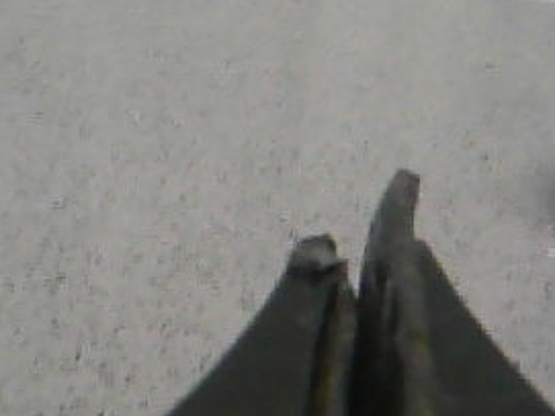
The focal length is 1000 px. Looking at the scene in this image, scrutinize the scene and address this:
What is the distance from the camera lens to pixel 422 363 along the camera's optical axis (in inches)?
3.54

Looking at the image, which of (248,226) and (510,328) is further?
(248,226)

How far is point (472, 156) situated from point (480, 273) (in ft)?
0.373

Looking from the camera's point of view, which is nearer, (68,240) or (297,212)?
(68,240)

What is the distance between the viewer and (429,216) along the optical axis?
415 millimetres

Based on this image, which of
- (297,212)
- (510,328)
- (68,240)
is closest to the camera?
(510,328)

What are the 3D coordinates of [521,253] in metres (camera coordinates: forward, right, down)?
(0.391, 0.095, 0.018)

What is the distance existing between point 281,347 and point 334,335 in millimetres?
12

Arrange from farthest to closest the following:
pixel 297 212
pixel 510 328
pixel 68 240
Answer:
pixel 297 212
pixel 68 240
pixel 510 328

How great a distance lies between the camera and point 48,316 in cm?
34.1

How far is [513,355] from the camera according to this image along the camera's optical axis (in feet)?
1.072

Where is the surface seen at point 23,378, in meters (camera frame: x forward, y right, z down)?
(0.310, -0.073, 0.048)

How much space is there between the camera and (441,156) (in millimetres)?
474

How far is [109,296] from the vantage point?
1.155 ft

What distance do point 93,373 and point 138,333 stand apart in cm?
2.5

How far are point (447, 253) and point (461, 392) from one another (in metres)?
0.308

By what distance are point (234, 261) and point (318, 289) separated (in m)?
0.268

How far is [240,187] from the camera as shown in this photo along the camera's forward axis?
0.436 m

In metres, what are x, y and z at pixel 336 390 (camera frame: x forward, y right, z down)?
(0.100, 0.006, 0.017)

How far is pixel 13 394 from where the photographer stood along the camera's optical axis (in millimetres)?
303

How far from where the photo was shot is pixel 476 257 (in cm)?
38.6

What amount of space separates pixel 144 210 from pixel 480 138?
181mm
